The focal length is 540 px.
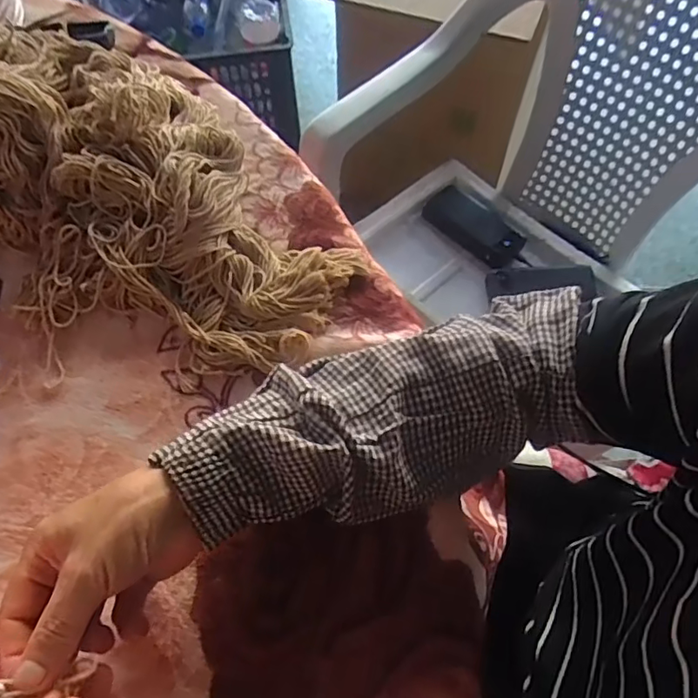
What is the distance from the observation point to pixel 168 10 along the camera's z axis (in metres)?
1.388

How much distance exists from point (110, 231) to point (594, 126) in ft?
2.277

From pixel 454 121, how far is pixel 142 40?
27.45 inches

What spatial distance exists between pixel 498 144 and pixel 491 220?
0.377 meters

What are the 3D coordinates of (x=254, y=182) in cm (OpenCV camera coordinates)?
(-7.9, -13.4, 47.2)

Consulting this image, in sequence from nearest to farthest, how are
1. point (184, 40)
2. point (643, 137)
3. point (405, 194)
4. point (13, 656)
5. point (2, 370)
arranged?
point (13, 656)
point (2, 370)
point (643, 137)
point (405, 194)
point (184, 40)

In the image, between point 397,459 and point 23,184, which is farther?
point 23,184

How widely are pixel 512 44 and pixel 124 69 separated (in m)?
0.569

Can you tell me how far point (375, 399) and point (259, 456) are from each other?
73 millimetres

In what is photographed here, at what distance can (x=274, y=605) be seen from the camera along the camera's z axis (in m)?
0.310

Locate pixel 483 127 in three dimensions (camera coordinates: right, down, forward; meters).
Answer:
(0.257, -0.413, 1.106)

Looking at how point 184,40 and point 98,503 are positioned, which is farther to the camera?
point 184,40

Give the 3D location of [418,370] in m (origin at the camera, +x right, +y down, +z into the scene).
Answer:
(0.040, 0.015, 0.313)

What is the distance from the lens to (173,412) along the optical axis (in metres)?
0.371

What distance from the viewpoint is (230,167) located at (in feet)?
1.429

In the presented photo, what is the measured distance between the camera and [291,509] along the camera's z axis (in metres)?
0.294

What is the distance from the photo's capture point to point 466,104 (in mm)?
1048

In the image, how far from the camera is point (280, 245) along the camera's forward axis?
0.436 meters

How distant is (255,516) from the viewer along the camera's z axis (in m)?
0.282

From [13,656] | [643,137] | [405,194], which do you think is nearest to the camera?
[13,656]

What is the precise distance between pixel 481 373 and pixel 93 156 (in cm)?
32.4

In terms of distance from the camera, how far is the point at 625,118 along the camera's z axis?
0.776 m
